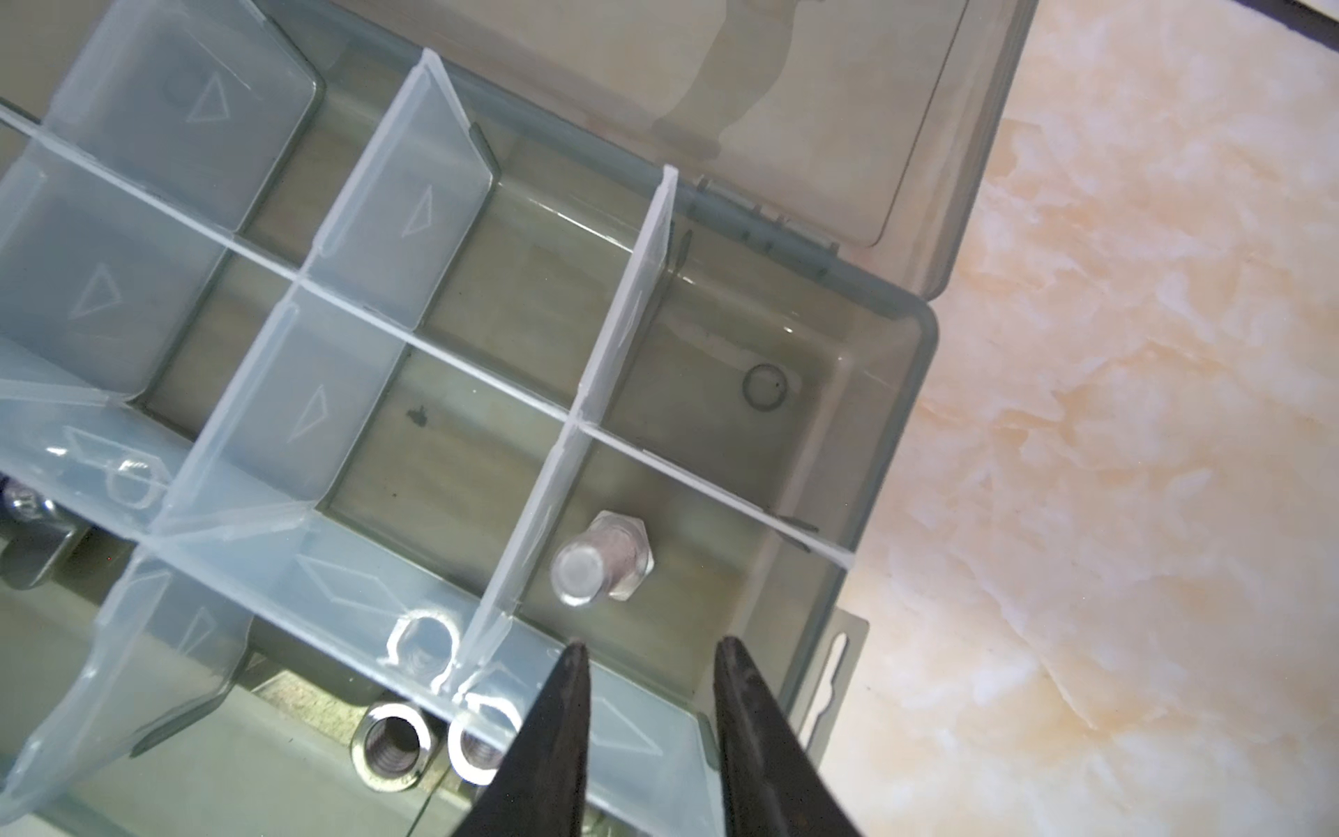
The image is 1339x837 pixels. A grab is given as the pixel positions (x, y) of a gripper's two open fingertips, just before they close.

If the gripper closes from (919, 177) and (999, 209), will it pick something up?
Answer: Yes

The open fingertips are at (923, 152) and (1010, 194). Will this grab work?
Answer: Yes

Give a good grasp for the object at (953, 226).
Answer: [[927, 145], [1011, 200]]

